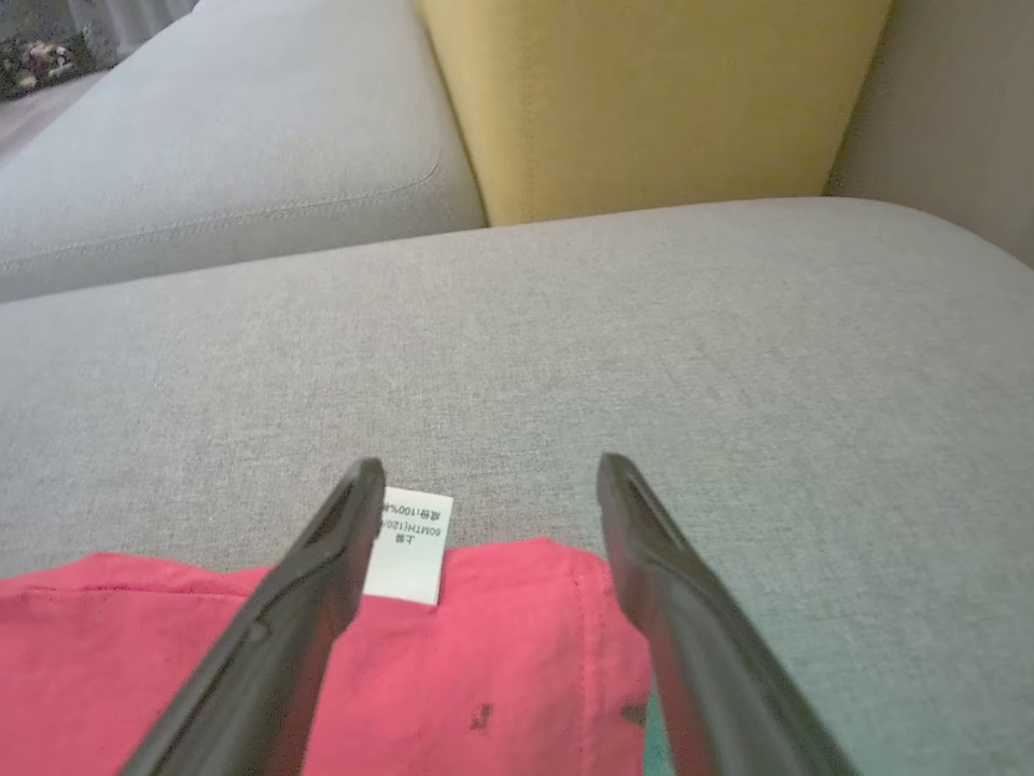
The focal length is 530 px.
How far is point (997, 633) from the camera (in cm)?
14.9
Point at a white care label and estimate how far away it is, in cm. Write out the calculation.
Pixel: (407, 543)
Opposite edges: (400, 600), (418, 491)
Size in the image = sqrt((418 - 400)^2 + (600 - 491)^2) = 110 px
Physical size: about 3.6 cm
Depth = focal length * physical size / size in the image = 530 * 3.6 / 110 = 17.3 cm
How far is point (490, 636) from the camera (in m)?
0.15
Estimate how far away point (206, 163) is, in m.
0.50
